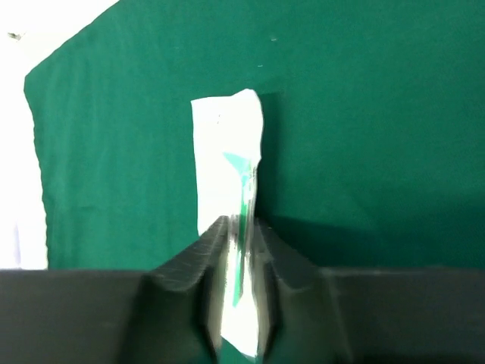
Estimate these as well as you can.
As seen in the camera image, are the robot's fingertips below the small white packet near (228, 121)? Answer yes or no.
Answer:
yes
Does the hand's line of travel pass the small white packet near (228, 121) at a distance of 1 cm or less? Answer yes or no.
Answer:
no
